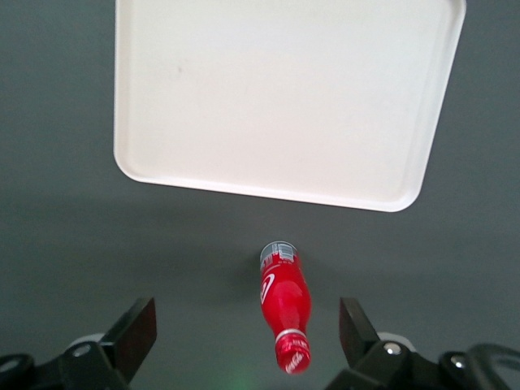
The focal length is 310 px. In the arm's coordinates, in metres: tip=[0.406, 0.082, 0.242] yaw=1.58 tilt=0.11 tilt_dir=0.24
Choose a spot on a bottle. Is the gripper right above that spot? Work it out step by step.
Bottle: pixel (284, 296)
Going straight down, the gripper lands at: (251, 190)
Gap right in the image: about 0.032 m
Gap up in the image: about -0.082 m
Image right, in the arm's axes = (cos(yaw), sin(yaw)) = (cos(1.58), sin(1.58)) = (-0.009, 1.000)
Image up, in the arm's axes = (-sin(yaw), cos(yaw)) = (-1.000, -0.009)
Move = gap right * image right + gap up * image up = 0.032 * (-0.009, 1.000) + (-0.082) * (-1.000, -0.009) = (0.082, 0.033) m
Goal = tip + move = (0.406, 0.082) + (0.082, 0.033) = (0.488, 0.115) m
Length of the move = sqrt(0.082^2 + 0.033^2) = 0.088 m
Lined up (within 0.02 m)? 0.088 >= 0.02, so no
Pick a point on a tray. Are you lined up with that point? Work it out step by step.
Tray: pixel (302, 101)
Going straight down, the gripper lands at: (251, 190)
Gap right in the image: about 0.064 m
Gap up in the image: about 0.108 m
Image right, in the arm's axes = (cos(yaw), sin(yaw)) = (cos(1.58), sin(1.58)) = (-0.009, 1.000)
Image up, in the arm's axes = (-sin(yaw), cos(yaw)) = (-1.000, -0.009)
Move = gap right * image right + gap up * image up = 0.064 * (-0.009, 1.000) + 0.108 * (-1.000, -0.009) = (-0.109, 0.063) m
Goal = tip + move = (0.406, 0.082) + (-0.109, 0.063) = (0.297, 0.145) m
Length of the move = sqrt((-0.109)^2 + 0.063^2) = 0.126 m
Lined up (within 0.02 m)? 0.126 >= 0.02, so no
